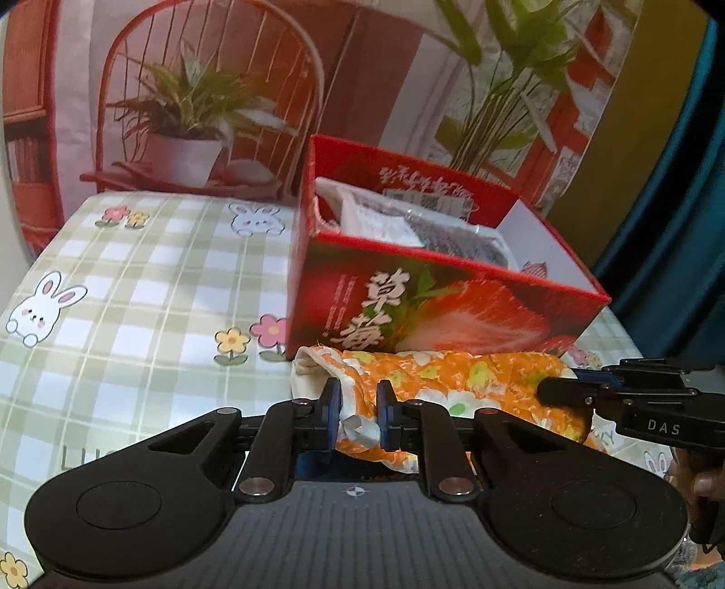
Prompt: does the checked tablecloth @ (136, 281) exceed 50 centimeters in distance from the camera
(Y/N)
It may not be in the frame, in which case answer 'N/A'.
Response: N

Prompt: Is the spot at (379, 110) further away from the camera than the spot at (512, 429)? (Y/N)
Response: Y

